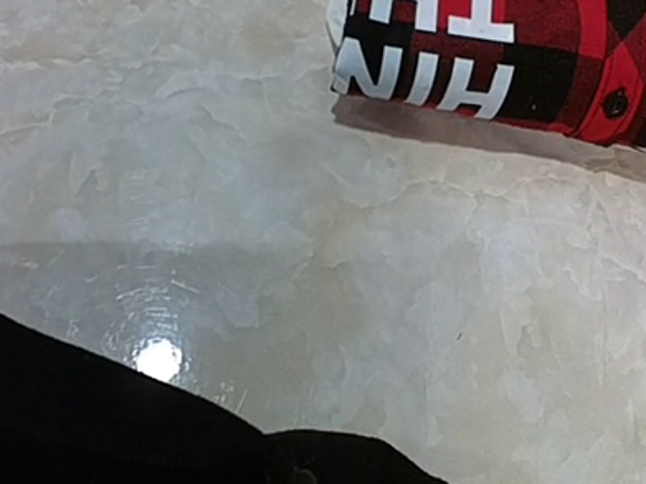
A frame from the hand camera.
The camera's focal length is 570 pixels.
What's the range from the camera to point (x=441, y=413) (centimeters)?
About 22.1 cm
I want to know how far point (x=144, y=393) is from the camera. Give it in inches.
About 7.7 in
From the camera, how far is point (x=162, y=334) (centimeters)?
About 21.5 cm
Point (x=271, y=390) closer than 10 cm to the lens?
No
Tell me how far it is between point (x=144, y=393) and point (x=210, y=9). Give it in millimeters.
About 195 mm
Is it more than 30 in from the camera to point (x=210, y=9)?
No
